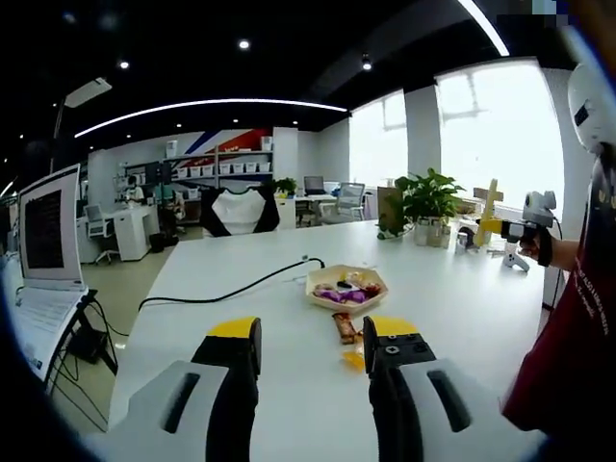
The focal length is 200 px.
Find the difference in distance from the camera, the spot at (159, 192) versus the spot at (479, 195).
A) 150 cm B) 95 cm
A) 150 cm

The spot at (422, 209) and the spot at (384, 139): which one is nearer to the camera?
A) the spot at (422, 209) B) the spot at (384, 139)
A) the spot at (422, 209)

Pick the farther one: the spot at (440, 151) or the spot at (348, 177).
A) the spot at (348, 177) B) the spot at (440, 151)
A) the spot at (348, 177)

Find the distance between the spot at (360, 163) and the camera.
A) 388 cm B) 255 cm
A) 388 cm

